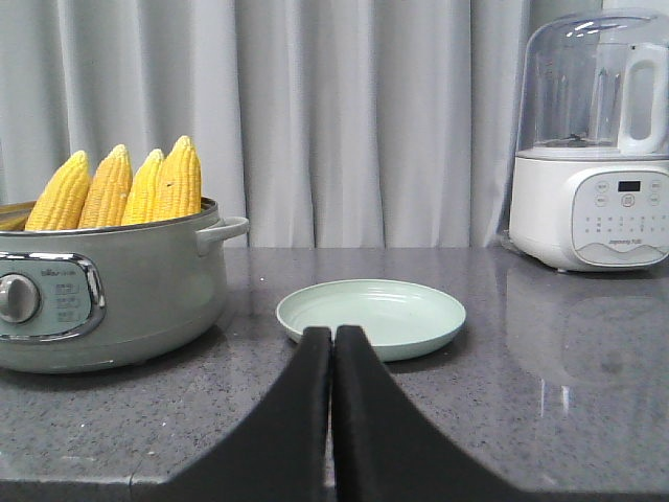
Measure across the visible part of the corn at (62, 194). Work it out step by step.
Actual span ~ 4.1 cm
Endpoints: (46, 186), (82, 204)
Span in pixels = sqrt((82 - 46)**2 + (204 - 186)**2) = 40 px
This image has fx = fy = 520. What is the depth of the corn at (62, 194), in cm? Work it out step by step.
Distance from the camera = focal length * actual span / span in pixels = 520 * 4.1 / 40 = 53.3 cm
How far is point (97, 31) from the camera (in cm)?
88.9
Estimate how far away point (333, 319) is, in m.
0.559
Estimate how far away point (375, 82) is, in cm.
86.9
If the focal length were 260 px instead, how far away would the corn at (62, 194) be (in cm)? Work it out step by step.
Distance from the camera = focal length * actual span / span in pixels = 260 * 4.1 / 40 = 26.6 cm
